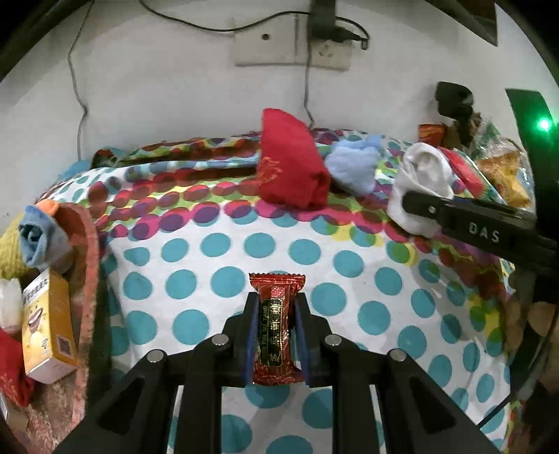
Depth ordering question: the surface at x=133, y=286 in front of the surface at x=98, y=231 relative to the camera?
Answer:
Yes
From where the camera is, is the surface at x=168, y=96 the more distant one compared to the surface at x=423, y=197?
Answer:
Yes
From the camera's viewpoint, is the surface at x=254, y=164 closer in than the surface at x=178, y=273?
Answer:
No
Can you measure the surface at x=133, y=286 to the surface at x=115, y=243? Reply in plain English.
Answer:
Somewhere around 5 centimeters.
